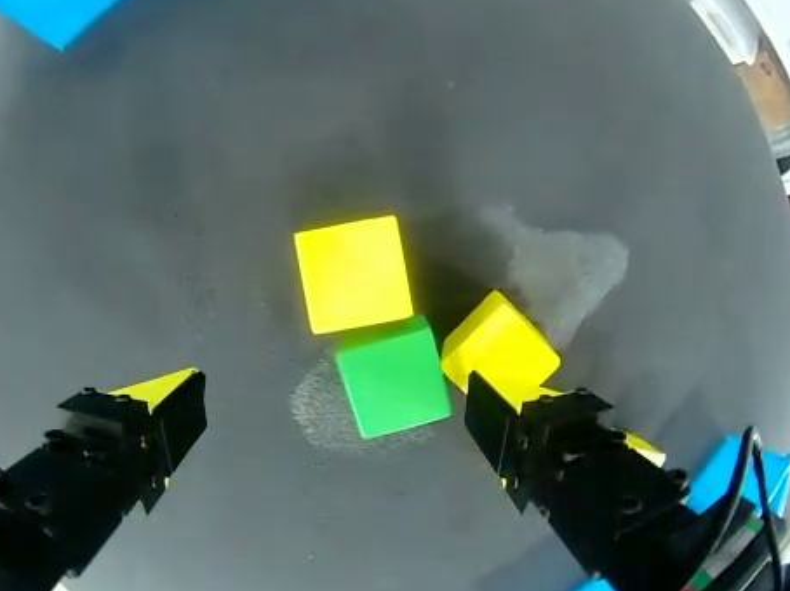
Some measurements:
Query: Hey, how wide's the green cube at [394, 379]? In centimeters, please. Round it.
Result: My estimate is 3 cm.
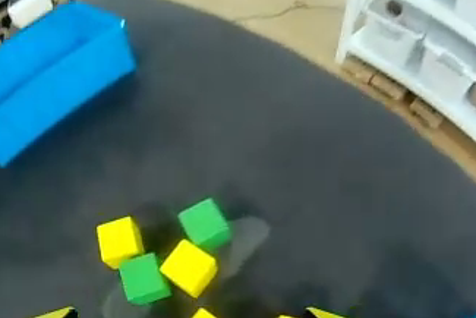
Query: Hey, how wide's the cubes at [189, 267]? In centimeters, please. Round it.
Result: My estimate is 4 cm.
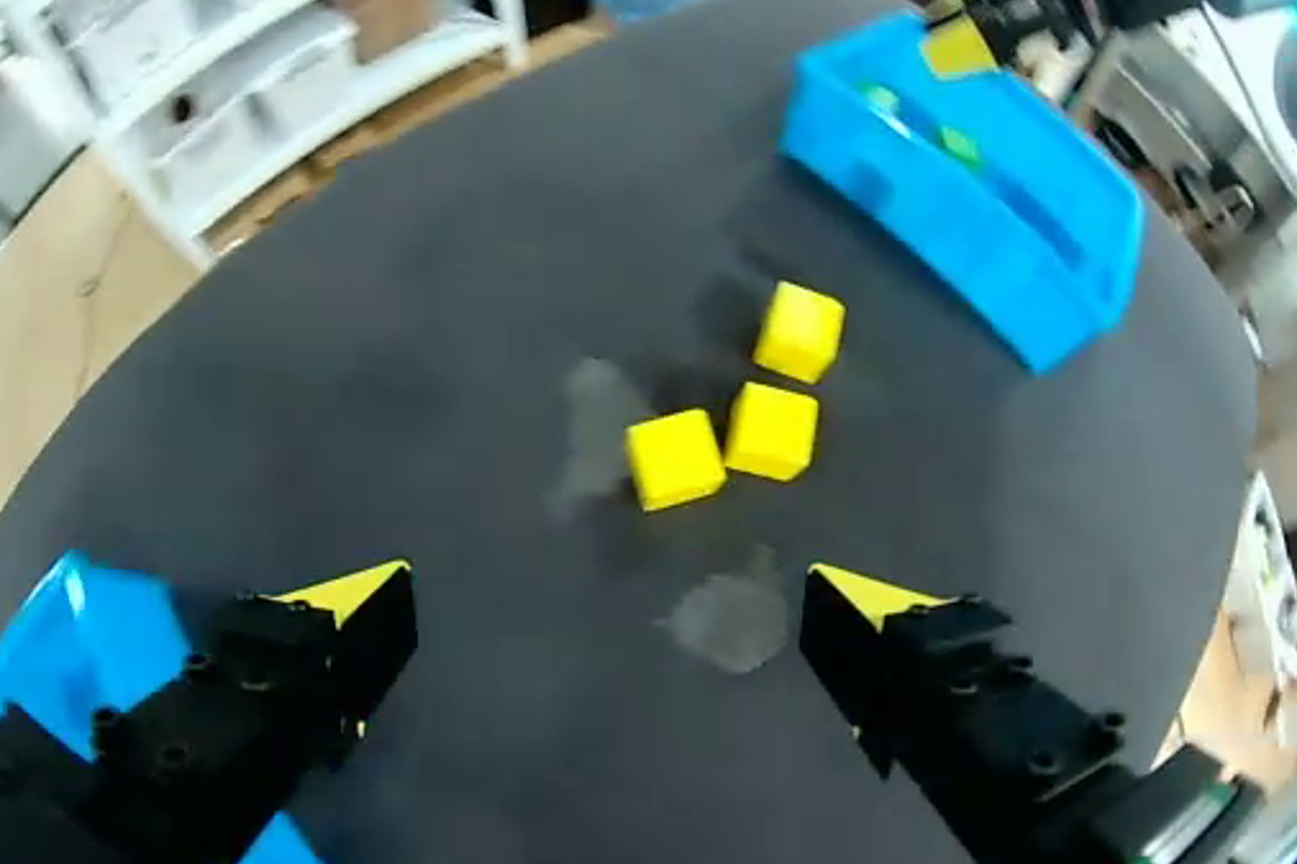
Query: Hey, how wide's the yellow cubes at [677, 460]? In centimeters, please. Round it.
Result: My estimate is 3 cm.
